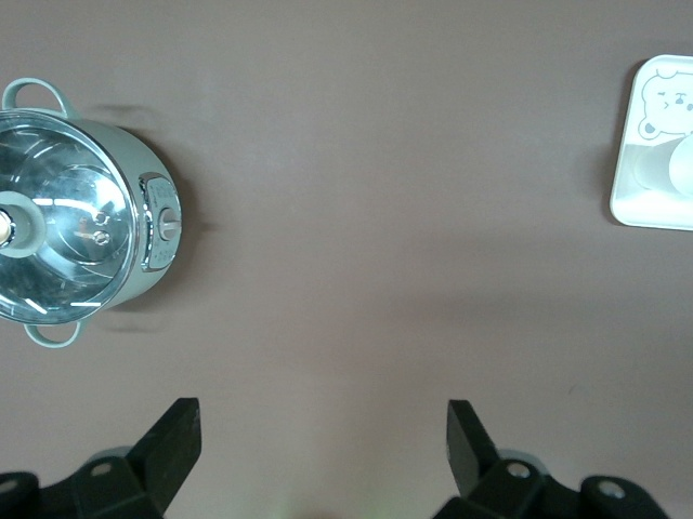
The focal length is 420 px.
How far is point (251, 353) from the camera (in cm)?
63.5
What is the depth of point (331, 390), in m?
0.64
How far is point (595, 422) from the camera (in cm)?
64.3
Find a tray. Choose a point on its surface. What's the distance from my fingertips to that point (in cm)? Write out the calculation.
Where the fingertips would meet: pixel (323, 422), depth ~ 16.4 cm
Tray: pixel (637, 201), depth ~ 57.1 cm
Ahead = object depth - fingertip depth = 57.1 - 16.4 = 40.7 cm
Right of the fingertips ~ 40.5 cm
Down from the fingertips ~ -14.8 cm
Distance = sqrt(ahead**2 + right**2 + down**2) = sqrt(40.7**2 + 40.5**2 + (-14.8)**2) = 59.3 cm
